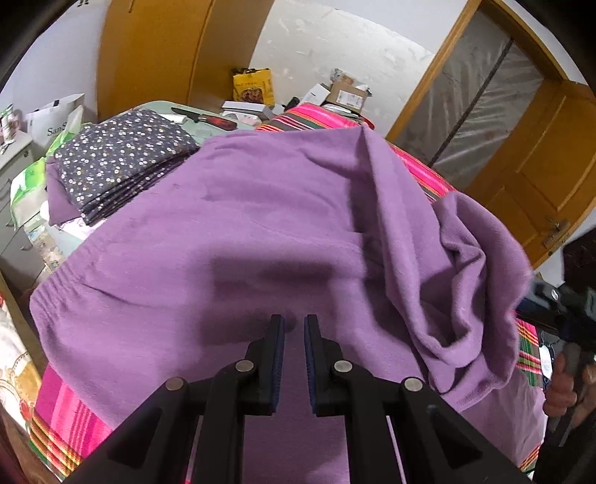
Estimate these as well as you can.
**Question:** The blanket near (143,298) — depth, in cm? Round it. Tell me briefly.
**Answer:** I'd say 11 cm.

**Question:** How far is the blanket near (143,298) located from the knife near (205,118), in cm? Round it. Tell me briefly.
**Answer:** roughly 58 cm

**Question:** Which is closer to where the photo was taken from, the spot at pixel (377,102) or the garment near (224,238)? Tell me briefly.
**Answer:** The garment near (224,238) is nearer the lens.

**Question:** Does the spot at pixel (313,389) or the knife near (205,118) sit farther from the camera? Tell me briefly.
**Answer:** It would be the knife near (205,118).

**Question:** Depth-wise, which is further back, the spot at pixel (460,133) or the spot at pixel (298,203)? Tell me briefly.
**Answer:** The spot at pixel (460,133).

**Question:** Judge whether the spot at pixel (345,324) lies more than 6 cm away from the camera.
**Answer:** Yes.

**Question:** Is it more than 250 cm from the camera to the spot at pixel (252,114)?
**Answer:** No.

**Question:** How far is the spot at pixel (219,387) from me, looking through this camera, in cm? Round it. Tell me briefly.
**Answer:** Somewhere near 6 cm.

